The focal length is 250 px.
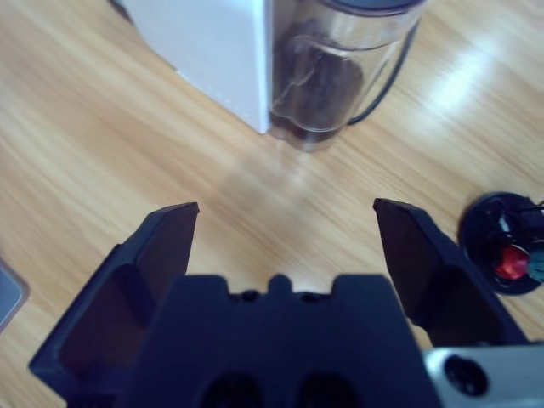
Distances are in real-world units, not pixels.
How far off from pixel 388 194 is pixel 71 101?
1.192 ft

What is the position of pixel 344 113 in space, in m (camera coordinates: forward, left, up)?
(0.215, -0.056, 0.088)

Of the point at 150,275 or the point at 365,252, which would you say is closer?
the point at 150,275

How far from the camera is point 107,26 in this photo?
290 millimetres

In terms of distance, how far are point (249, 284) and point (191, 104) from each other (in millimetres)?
206

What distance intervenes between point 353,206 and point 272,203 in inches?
3.42

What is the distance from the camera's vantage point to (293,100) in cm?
20.3

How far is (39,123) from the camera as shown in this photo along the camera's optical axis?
0.880ft

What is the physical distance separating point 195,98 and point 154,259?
253 millimetres

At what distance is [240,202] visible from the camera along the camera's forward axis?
26.7 centimetres

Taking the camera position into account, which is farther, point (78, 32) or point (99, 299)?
point (78, 32)

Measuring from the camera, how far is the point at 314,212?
10.58 inches

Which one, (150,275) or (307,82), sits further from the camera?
(307,82)

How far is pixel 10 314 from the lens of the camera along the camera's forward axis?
0.232 meters

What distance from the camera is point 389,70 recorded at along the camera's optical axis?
297 mm

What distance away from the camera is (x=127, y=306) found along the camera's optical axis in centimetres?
7.4

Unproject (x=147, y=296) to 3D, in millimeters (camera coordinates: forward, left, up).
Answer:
(78, 41, -25)

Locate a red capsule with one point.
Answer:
[510, 263]
